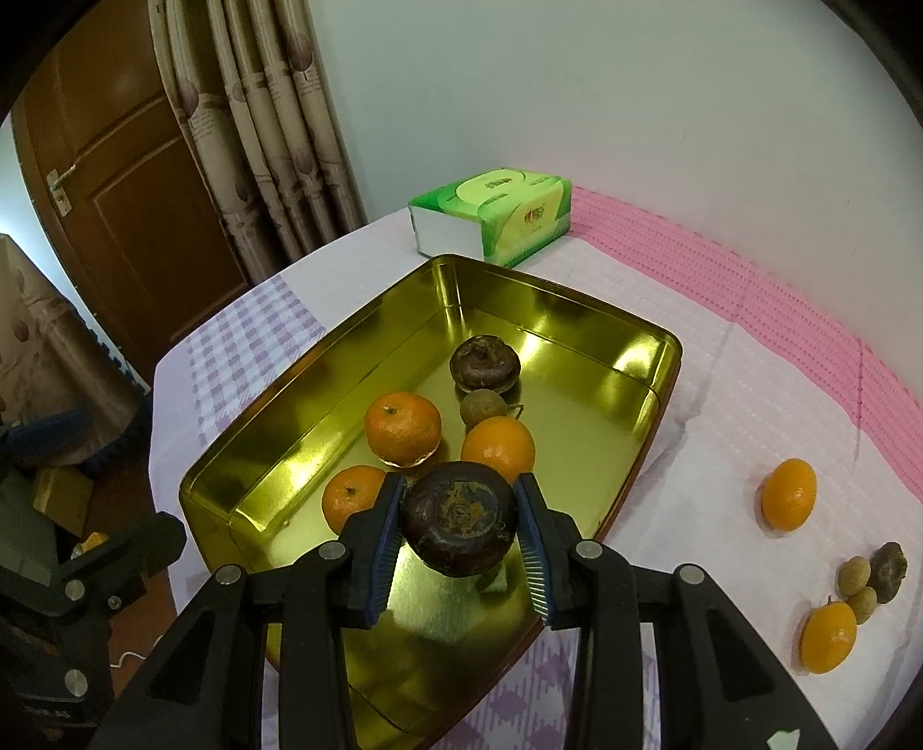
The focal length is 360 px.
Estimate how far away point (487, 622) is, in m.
0.138
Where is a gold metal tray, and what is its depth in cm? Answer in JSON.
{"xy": [277, 439], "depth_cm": 19.8}
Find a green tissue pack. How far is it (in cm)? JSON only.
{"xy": [491, 217], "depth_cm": 25.5}
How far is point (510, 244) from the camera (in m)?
0.285
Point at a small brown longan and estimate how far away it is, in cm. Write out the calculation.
Pixel: (483, 407)
Edges: (460, 414), (502, 398)
Size in pixels = sqrt((502 - 460)**2 + (414 - 398)**2) = 45 px
Actual size ~ 2.4 cm
Distance from the camera = focal length * actual size / size in pixels = 360 * 2.4 / 45 = 19.2 cm
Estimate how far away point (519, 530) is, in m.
0.103
